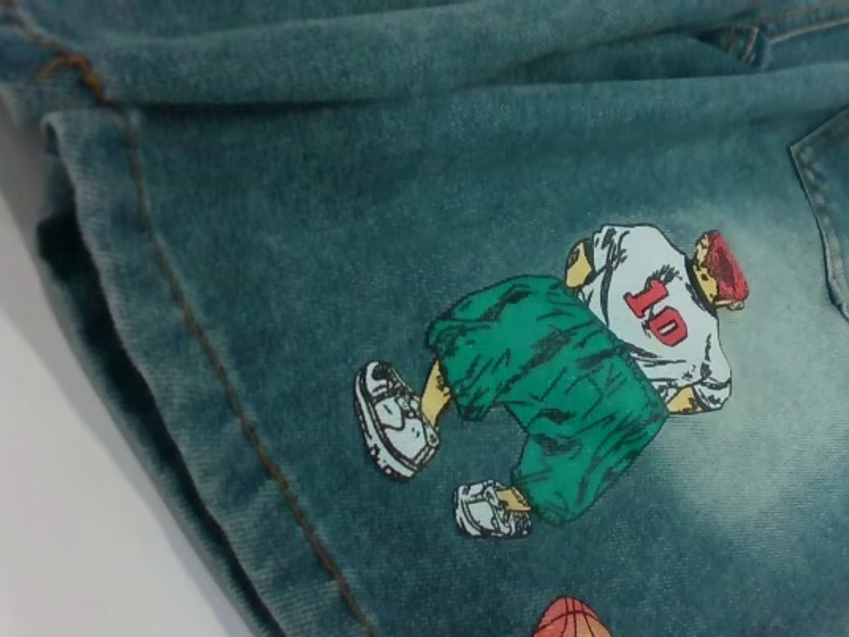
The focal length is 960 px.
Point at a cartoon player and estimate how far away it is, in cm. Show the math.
Pixel: (596, 355)
Edge pixels: (503, 283), (628, 466)
Size in the image = sqrt((628 - 503)^2 + (466 - 283)^2) = 222 px
True size ≈ 5.6 cm
Depth = focal length * true size / size in the image = 960 * 5.6 / 222 = 24.2 cm
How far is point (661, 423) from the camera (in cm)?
25.3
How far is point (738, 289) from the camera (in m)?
0.299
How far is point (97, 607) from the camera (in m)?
0.154
